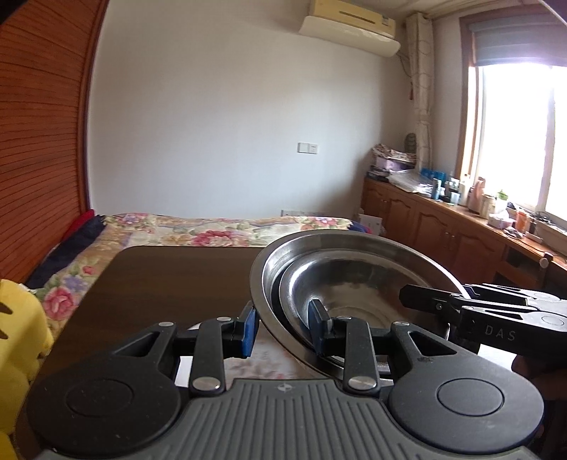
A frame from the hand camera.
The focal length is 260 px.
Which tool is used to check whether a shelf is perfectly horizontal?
A spirit level
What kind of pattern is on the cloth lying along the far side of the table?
A floral pattern
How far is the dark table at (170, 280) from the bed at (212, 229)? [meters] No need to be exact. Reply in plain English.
Close to 0.9 m.
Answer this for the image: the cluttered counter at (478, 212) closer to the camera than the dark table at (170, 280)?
no
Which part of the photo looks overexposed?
The window on the right
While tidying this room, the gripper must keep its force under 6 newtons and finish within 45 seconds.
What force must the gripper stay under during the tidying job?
The gripper must stay under 6 newtons.
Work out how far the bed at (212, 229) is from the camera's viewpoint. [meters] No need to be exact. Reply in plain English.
Somewhere near 1.3 m.
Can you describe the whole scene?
A black gripper is near a shiny metal bowl above a dark table in a room with pale walls. Behind the table is a flowery cloth, and on the right a wooden cabinet holds many small items beside a bright window. An air conditioner is mounted high on the wall.
